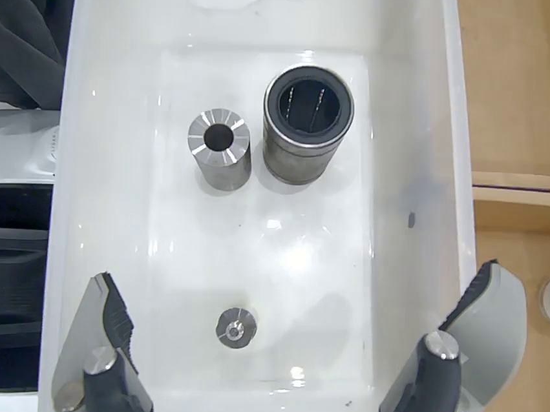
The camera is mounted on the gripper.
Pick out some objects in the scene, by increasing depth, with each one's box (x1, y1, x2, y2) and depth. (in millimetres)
- small metal cylinder: [216, 307, 257, 349], 182 mm
- small metal cylinder: [187, 108, 251, 191], 197 mm
- small metal cylinder: [264, 65, 354, 185], 201 mm

